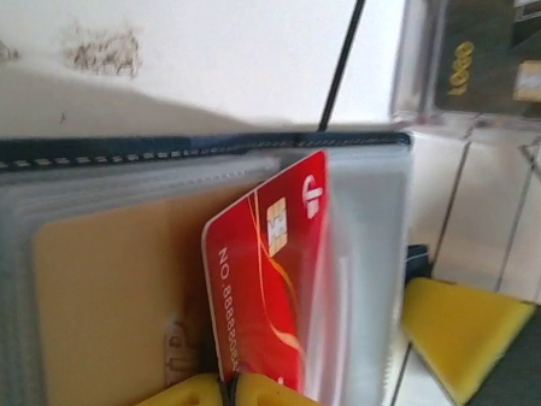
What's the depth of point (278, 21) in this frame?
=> 11.2 cm
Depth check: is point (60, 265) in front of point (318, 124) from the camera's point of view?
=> yes
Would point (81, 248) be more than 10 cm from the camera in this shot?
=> no
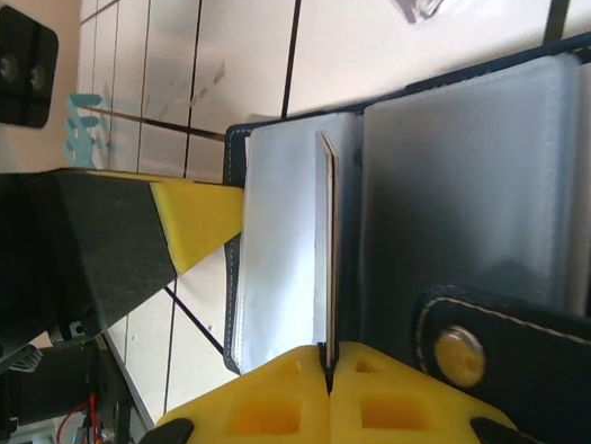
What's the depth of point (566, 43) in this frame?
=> 8.2 cm
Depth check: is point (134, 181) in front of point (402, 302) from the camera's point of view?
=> no
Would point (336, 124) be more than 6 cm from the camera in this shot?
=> yes
